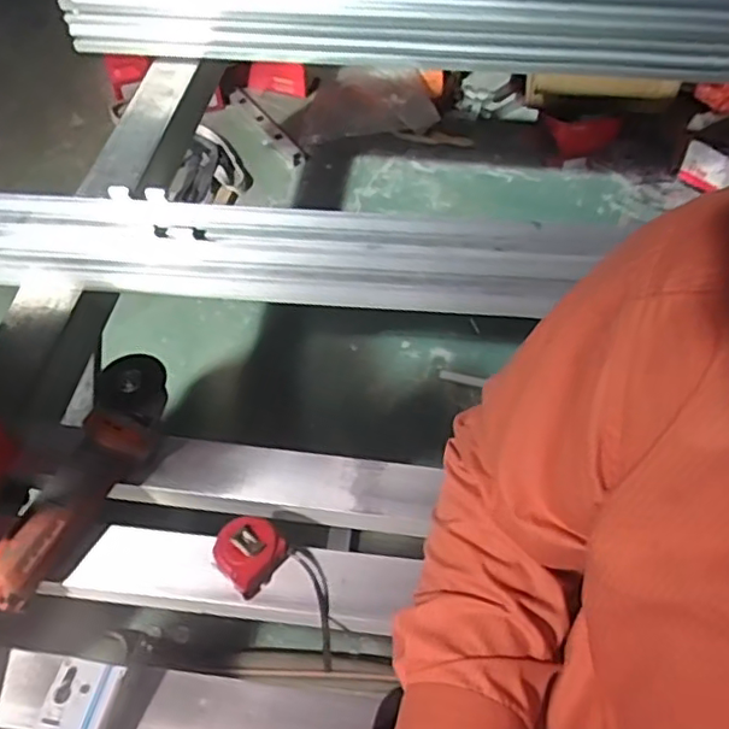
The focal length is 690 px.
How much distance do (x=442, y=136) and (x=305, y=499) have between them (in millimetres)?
1767

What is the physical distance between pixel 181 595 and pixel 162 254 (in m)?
0.538

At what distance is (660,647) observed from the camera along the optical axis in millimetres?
265

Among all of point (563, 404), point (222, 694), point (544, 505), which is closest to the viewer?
point (563, 404)

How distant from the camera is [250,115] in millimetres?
2393

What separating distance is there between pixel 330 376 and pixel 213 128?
3.935 ft

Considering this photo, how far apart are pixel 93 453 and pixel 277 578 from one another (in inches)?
9.87

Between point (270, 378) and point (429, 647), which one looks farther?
point (270, 378)

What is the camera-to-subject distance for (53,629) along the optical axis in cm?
119.9

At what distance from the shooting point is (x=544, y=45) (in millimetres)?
1485

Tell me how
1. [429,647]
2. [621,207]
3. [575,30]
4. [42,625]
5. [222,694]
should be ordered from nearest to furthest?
[429,647]
[222,694]
[42,625]
[575,30]
[621,207]

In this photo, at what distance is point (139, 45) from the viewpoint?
5.163 ft

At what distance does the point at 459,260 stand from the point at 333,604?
21.85 inches

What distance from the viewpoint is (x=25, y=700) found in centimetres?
67.9

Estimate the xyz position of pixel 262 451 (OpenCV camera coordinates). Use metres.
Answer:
(-0.123, 0.104, 0.830)

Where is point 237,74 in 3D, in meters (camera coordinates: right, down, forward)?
(-0.443, -1.018, 2.418)

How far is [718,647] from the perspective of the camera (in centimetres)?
24.2

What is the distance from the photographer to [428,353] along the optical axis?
166.5 cm

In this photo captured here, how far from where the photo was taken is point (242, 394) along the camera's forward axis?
1.551m

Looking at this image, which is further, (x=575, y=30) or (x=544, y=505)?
(x=575, y=30)

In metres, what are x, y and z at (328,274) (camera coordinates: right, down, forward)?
(-0.054, -0.135, 1.025)

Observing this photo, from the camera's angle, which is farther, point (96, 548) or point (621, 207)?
point (621, 207)

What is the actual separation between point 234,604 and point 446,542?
0.386 metres
